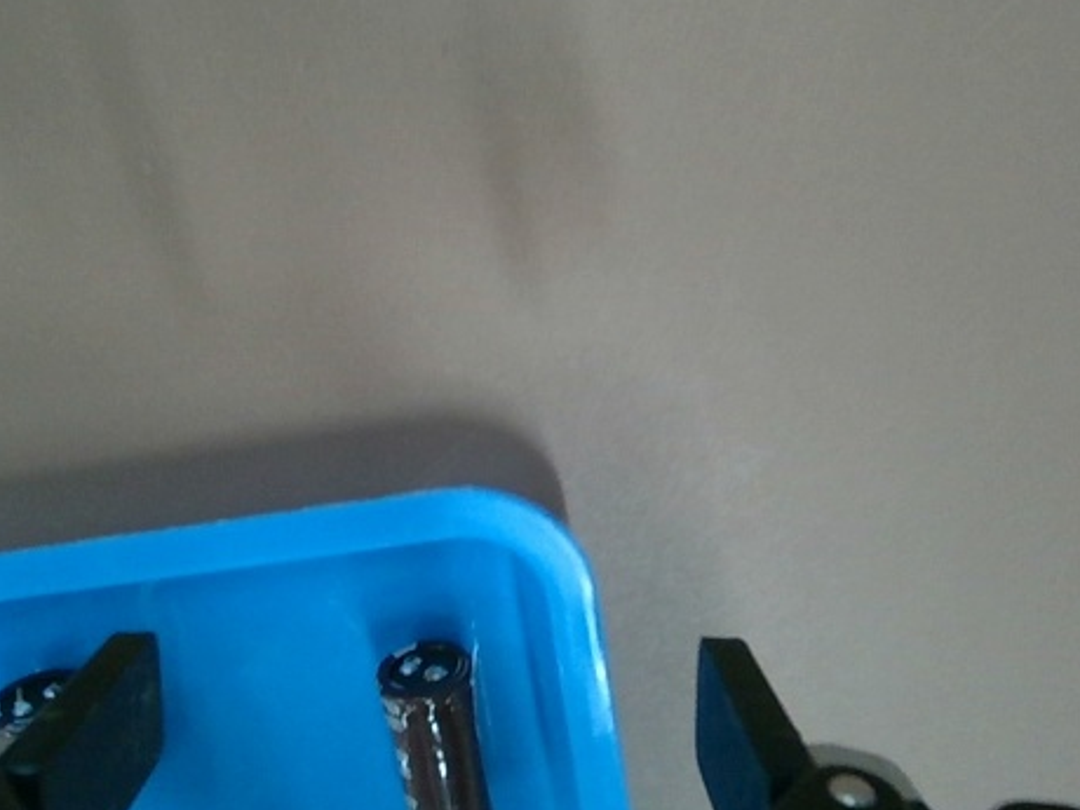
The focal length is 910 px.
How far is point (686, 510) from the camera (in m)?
0.28
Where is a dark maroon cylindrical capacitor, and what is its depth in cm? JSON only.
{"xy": [428, 677], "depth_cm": 27.0}
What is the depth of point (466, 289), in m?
0.26
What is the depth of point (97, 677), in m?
0.13
